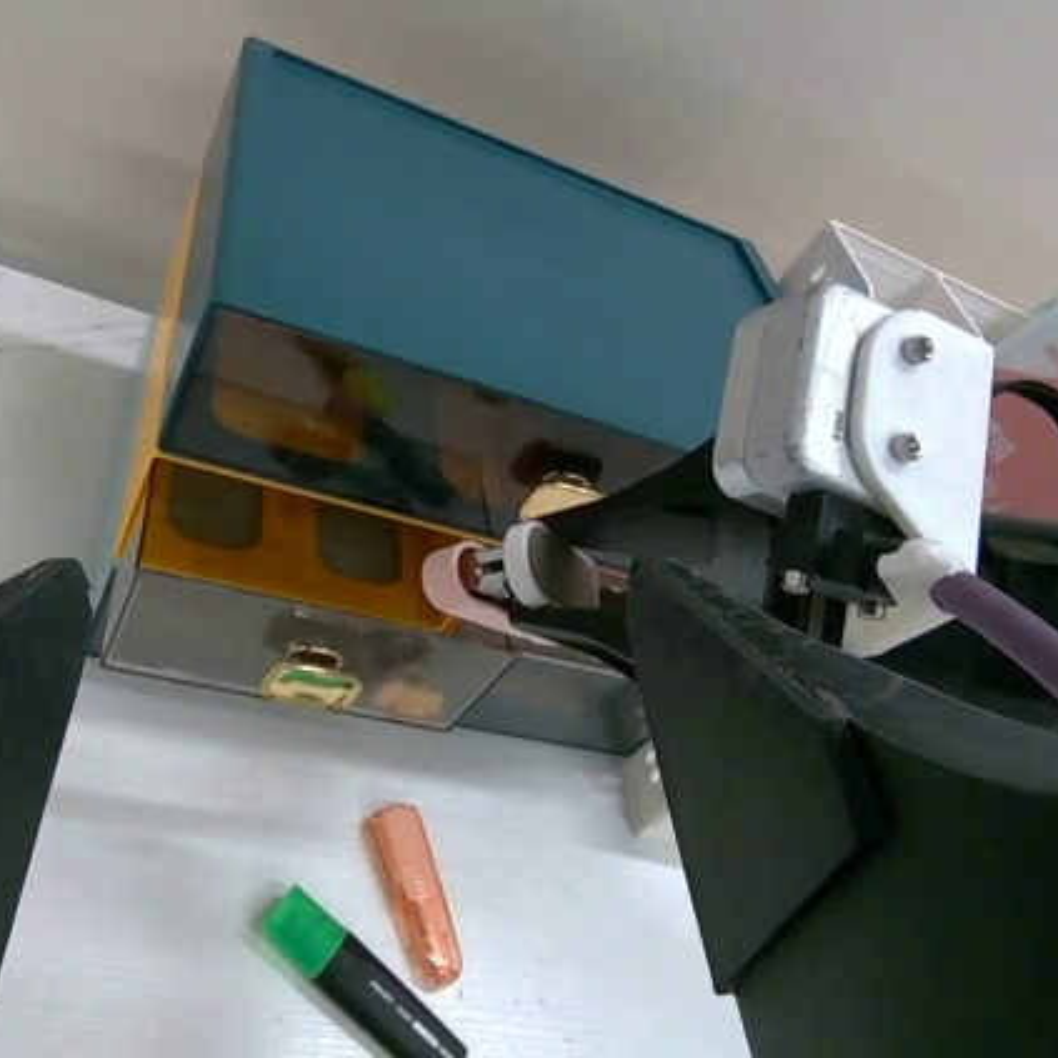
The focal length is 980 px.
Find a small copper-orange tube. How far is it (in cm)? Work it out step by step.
Pixel: (396, 831)
Endpoints: (388, 806), (446, 987)
Apparent size = sqrt((446 - 388)**2 + (987 - 806)**2) = 190 px
True size ~ 8.4 cm
Distance = focal length * true size / apparent size = 980 * 8.4 / 190 = 43.3 cm
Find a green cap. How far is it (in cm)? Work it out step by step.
Pixel: (296, 926)
Endpoints: (276, 907), (330, 956)
Apparent size = sqrt((330 - 276)**2 + (956 - 907)**2) = 73 px
True size ~ 3.1 cm
Distance = focal length * true size / apparent size = 980 * 3.1 / 73 = 41.6 cm
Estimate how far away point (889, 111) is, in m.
0.622
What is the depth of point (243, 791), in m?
0.472
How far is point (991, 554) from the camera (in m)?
0.232
